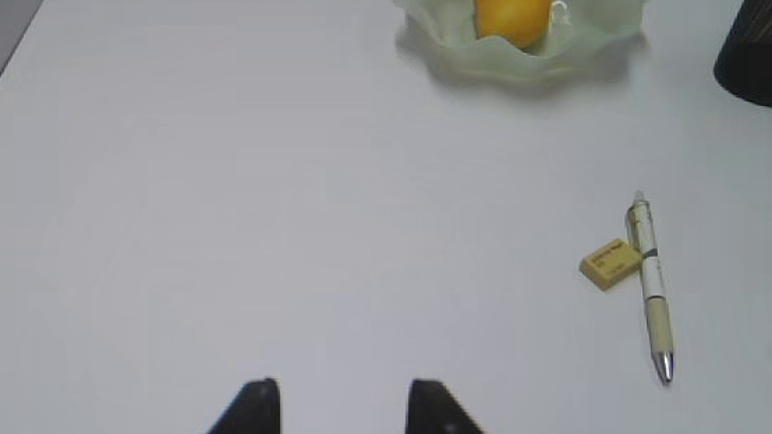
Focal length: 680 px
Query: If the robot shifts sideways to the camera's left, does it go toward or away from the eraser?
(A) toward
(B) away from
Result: (B) away from
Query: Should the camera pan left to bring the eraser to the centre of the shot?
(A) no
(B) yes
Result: (A) no
